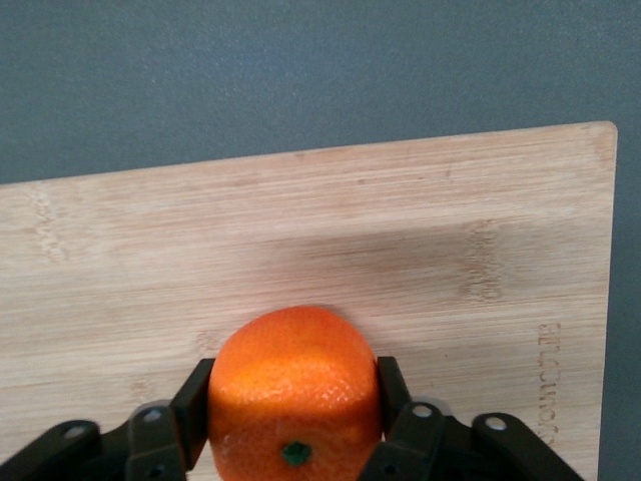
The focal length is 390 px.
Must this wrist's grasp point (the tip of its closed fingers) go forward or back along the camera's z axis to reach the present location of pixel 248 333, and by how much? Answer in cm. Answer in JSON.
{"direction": "back", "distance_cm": 2.3}

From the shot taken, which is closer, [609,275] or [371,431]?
[371,431]

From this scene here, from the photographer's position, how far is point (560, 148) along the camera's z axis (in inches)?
6.11

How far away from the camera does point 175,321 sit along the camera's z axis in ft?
0.562

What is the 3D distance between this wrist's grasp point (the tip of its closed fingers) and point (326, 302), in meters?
0.039

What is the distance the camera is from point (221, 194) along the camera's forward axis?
0.522 feet

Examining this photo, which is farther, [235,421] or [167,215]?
[167,215]

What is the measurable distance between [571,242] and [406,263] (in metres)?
0.071

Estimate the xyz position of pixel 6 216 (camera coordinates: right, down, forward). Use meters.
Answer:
(-0.134, -0.012, 0.162)

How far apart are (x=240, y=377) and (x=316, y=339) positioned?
0.028m

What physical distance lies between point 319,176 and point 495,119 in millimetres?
80

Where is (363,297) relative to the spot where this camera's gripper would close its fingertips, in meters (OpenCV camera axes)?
(0.027, -0.040, 0.004)

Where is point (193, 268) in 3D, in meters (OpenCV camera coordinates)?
(-0.056, 0.010, 0.166)

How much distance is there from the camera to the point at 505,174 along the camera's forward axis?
157 mm

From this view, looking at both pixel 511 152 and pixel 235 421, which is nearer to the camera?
pixel 235 421

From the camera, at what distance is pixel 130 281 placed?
0.550 feet

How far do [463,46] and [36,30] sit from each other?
0.176m

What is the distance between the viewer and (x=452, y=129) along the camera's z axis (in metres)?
0.166

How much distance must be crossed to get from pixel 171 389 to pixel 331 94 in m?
0.151

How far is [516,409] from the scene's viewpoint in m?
0.181

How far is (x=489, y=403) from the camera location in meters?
0.180

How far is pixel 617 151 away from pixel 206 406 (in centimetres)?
19.8

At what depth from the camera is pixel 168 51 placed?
6.30 inches

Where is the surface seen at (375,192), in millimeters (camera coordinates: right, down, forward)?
(21, -21, 159)

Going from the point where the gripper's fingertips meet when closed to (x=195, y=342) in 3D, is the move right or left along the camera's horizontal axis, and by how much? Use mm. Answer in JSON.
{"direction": "left", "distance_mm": 47}
